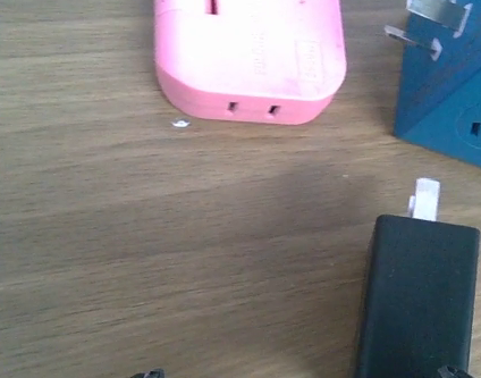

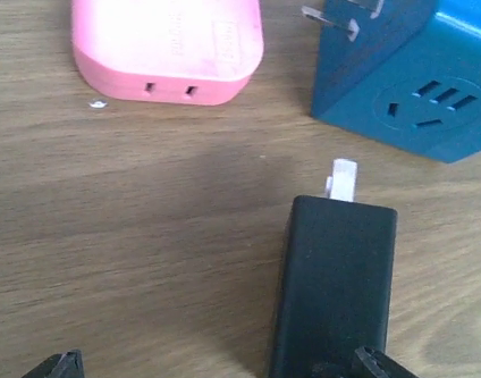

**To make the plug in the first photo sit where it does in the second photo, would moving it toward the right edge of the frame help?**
no

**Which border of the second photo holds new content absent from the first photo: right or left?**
right

